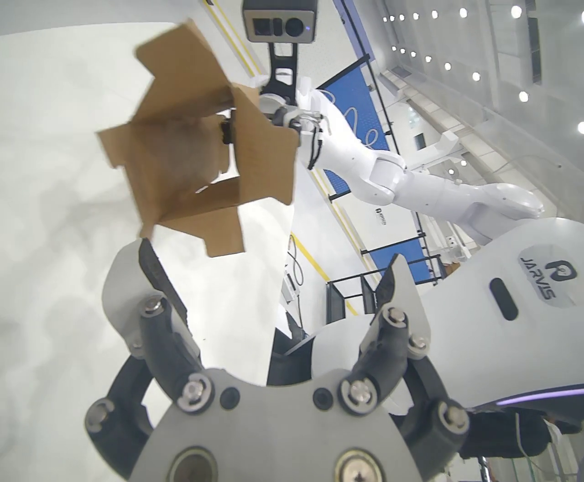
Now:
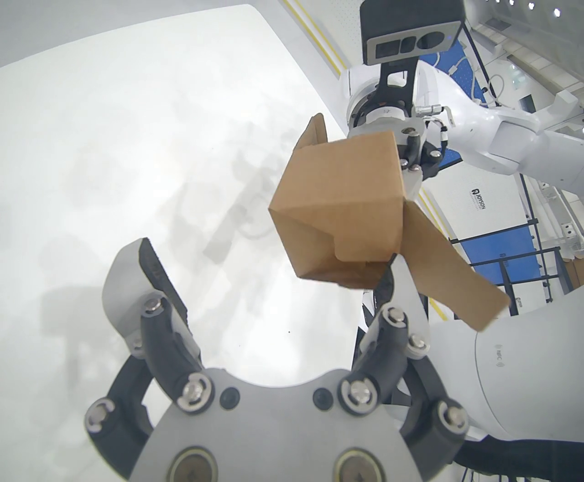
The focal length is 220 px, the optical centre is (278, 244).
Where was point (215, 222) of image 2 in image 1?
[125, 232]
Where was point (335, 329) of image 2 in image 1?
[253, 333]
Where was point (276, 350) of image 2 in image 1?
hidden
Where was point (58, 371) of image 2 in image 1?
out of view
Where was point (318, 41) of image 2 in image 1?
[248, 63]
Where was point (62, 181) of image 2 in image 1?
out of view
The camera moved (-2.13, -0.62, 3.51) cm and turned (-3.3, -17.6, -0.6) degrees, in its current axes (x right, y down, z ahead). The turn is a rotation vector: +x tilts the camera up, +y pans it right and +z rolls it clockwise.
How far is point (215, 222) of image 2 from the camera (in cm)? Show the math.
In image 1: (125, 232)
Lens distortion: small
Without the rotation = (125, 232) rotated by (3.3, 17.6, 0.6) degrees = (210, 221)
Parallax in x = 210 - 215 = -5 px, too small to triangulate
Estimated depth ~ 27.8 cm
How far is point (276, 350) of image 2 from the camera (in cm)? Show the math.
In image 1: hidden, so can't triangulate
Estimated depth ~ 29.2 cm
